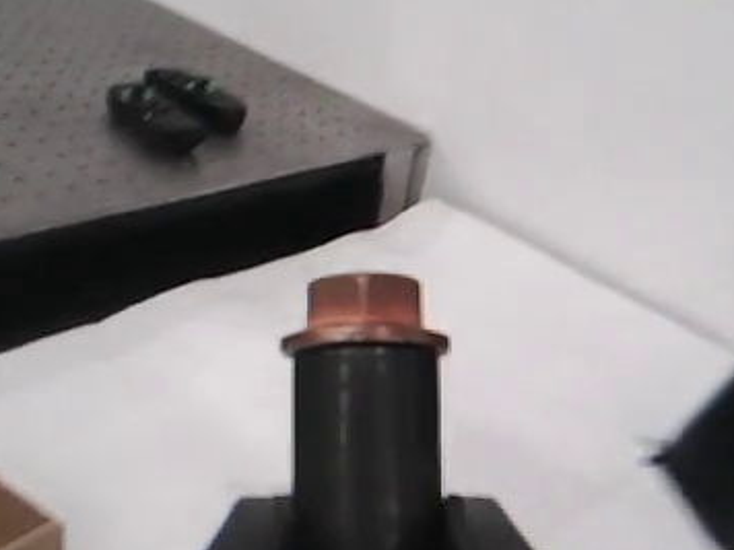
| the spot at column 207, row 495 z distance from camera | 543 millimetres. |
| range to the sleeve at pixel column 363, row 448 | 112 millimetres. |
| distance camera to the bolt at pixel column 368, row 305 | 118 millimetres. |
